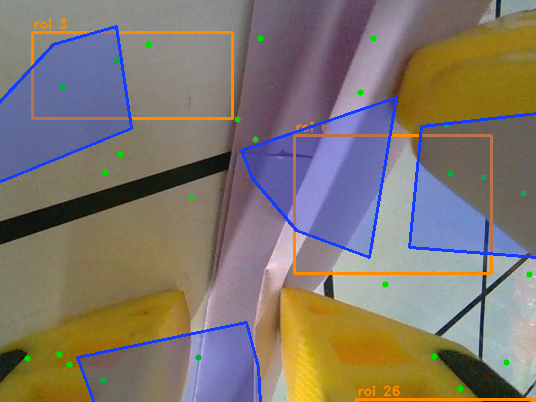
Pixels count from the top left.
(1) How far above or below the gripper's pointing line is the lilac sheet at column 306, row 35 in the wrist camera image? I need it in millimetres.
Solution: 56 mm up
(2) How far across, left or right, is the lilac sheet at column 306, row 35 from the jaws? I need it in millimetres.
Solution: 19 mm to the right
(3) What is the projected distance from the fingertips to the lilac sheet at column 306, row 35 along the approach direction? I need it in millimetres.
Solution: ~33 mm
